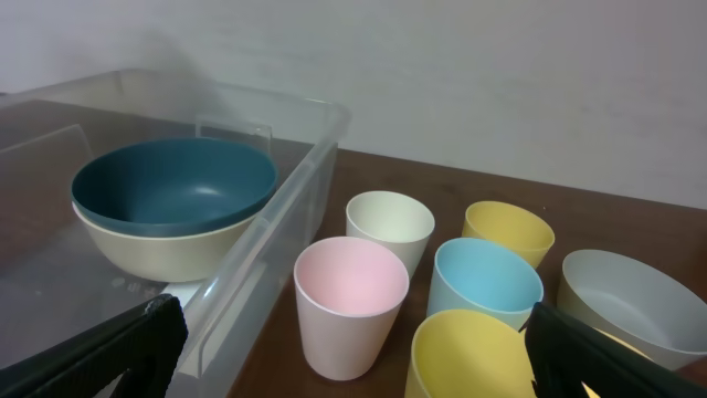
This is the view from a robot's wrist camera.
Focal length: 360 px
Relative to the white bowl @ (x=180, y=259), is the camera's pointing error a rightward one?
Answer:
Yes
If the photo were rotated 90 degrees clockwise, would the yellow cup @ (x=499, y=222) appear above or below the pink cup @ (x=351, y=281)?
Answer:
Below
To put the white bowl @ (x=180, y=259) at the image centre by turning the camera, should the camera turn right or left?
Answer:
Left
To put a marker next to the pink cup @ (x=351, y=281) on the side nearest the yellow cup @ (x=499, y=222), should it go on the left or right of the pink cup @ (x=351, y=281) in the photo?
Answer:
Right
